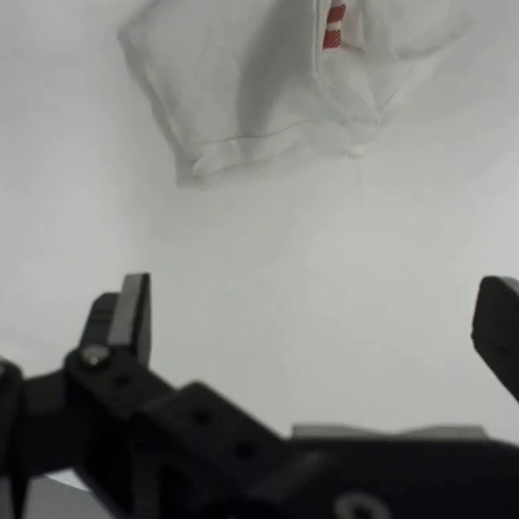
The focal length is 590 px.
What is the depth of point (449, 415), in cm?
61.1
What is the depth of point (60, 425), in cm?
11.0
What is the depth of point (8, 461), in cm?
8.9
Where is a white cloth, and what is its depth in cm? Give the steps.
Position in the image: (265, 98)
Edges: (135, 69), (460, 15)
Apparent span = √((460 − 135)² + (69 − 15)²) = 329 px
Physical span ≈ 22.7 cm
Distance = focal length × physical span ÷ apparent span = 590 × 22.7 ÷ 329 = 40.7 cm
